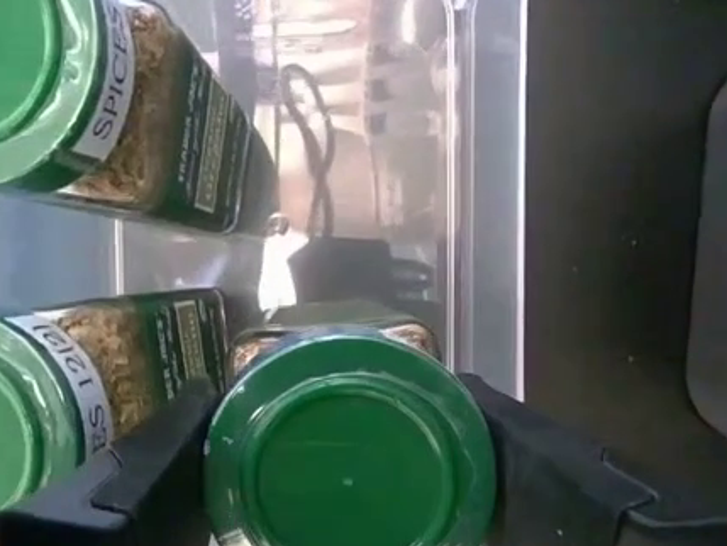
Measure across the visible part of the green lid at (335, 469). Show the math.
Actual size ≈ 4.2 cm
Endpoints: (204, 469), (495, 469)
Size in pixels = 495 − 204 = 291 px
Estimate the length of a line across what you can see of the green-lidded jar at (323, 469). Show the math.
Actual size ≈ 4.2 cm
Endpoints: (202, 469), (495, 469)
Size in pixels = 495 − 202 = 293 px
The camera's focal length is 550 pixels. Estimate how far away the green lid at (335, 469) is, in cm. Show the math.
Depth = focal length × actual size / size in pixels = 550 × 4.2 / 291 = 7.9 cm
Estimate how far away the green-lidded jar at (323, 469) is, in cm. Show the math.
Depth = focal length × actual size / size in pixels = 550 × 4.2 / 293 = 7.9 cm
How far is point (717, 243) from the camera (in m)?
0.164
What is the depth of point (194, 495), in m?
0.078
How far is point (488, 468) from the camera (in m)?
0.078
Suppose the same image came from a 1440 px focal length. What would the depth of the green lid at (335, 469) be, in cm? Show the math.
Depth = focal length × actual size / size in pixels = 1440 × 4.2 / 291 = 20.8 cm
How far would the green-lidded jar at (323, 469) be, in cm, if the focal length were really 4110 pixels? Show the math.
Depth = focal length × actual size / size in pixels = 4110 × 4.2 / 293 = 58.9 cm
